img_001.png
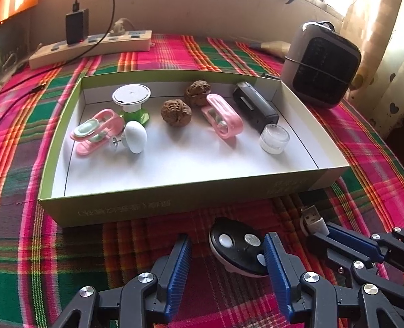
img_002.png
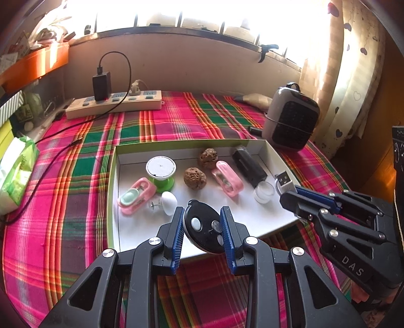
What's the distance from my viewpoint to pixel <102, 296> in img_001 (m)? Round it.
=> 0.07 m.
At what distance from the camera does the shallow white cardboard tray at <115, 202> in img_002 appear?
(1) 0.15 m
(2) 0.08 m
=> (1)
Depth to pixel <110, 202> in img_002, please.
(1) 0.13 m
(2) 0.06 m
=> (1)
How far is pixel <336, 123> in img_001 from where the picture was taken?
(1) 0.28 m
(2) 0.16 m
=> (1)
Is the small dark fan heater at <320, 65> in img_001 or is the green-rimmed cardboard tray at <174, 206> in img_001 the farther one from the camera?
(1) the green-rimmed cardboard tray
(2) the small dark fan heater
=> (2)
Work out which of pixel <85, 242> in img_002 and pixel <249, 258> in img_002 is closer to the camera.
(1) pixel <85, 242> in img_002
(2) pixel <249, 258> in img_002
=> (2)
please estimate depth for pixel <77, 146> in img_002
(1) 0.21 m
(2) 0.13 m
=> (1)
